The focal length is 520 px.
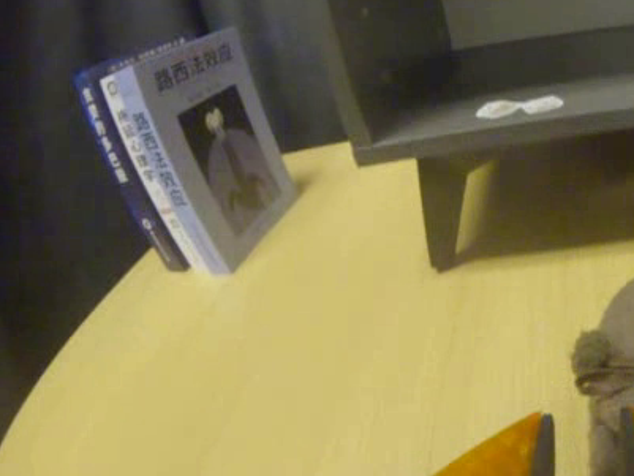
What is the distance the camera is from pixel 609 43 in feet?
1.25

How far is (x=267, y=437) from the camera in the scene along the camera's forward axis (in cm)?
32.3

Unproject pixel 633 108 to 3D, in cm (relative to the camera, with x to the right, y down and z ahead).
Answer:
(17.4, -8.8, 24.6)

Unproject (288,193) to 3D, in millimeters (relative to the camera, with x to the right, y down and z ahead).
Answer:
(-37, -60, 651)

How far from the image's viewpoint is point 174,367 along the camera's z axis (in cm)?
44.4

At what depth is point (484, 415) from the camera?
26.2cm

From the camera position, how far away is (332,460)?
0.28m

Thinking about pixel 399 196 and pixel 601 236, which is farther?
pixel 399 196

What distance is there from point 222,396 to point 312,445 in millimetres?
107

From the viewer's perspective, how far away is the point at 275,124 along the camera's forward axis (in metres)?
0.94

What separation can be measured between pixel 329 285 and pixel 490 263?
14.5 centimetres

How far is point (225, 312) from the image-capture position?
493mm

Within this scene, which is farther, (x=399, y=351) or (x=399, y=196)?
(x=399, y=196)

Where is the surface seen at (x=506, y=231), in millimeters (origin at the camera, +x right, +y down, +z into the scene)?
(160, -6, 416)

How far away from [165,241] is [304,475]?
385 millimetres

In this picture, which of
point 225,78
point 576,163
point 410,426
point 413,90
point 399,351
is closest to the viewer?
point 410,426

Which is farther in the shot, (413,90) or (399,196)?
(399,196)

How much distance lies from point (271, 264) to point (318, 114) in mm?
428

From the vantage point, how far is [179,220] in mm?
547

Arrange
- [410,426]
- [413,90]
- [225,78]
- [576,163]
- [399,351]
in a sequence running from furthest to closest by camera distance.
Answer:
[225,78], [576,163], [413,90], [399,351], [410,426]

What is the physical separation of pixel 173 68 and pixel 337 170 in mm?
310

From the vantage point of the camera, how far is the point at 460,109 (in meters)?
0.34

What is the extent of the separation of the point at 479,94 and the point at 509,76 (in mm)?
42
